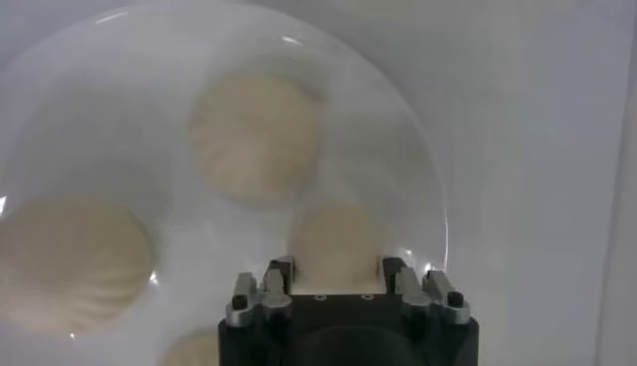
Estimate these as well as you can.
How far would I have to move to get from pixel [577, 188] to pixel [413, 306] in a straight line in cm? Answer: 23.5 cm.
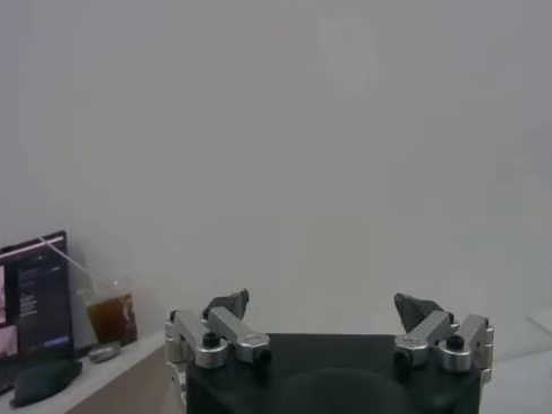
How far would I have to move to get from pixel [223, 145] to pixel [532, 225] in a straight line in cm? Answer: 57.2 cm.
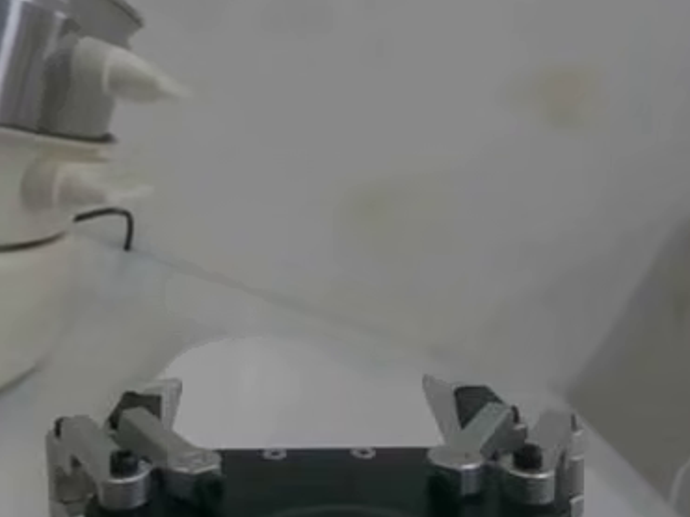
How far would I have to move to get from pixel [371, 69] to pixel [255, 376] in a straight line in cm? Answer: 37.8 cm.
